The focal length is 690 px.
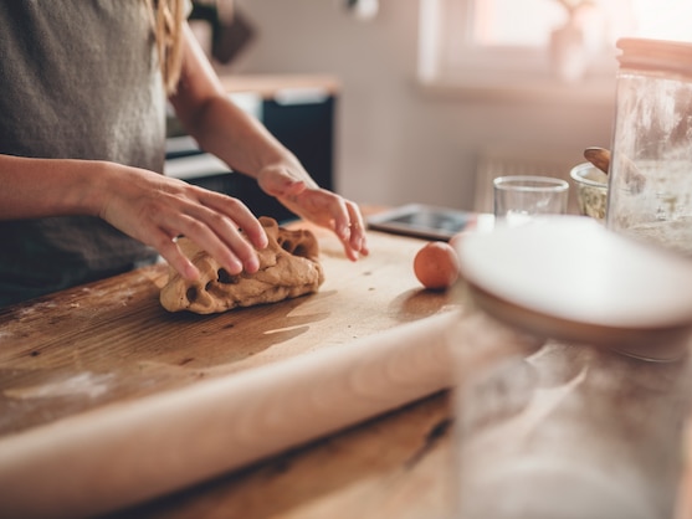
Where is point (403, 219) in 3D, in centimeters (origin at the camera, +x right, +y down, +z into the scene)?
(11, -8, 135)

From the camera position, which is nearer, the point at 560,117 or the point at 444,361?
the point at 444,361

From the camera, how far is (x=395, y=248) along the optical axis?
1.17 m

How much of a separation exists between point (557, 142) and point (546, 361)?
2253 mm

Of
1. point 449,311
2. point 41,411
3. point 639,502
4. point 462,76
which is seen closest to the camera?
point 639,502

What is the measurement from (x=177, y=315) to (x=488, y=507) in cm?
50

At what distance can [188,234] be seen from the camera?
78 centimetres

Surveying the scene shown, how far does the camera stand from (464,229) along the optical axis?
132 centimetres

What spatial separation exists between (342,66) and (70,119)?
87.9 inches

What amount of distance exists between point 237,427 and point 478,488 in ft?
0.60

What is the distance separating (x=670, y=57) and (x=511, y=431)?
38 cm

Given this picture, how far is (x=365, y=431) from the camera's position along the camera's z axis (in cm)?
61

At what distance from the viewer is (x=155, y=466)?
19.3 inches

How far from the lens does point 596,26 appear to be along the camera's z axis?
267 cm

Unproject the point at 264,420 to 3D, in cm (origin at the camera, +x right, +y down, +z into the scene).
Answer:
(-6, 13, 53)

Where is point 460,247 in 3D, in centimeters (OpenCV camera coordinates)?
(8, -1, 46)

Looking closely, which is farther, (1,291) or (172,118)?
(172,118)

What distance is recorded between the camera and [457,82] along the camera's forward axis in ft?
9.74

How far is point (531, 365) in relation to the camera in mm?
698

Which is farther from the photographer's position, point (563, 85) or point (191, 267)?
point (563, 85)

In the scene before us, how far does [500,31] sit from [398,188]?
811 millimetres

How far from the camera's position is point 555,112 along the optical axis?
9.08 ft

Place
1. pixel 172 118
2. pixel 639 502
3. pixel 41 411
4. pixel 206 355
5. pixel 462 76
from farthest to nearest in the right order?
1. pixel 462 76
2. pixel 172 118
3. pixel 206 355
4. pixel 41 411
5. pixel 639 502
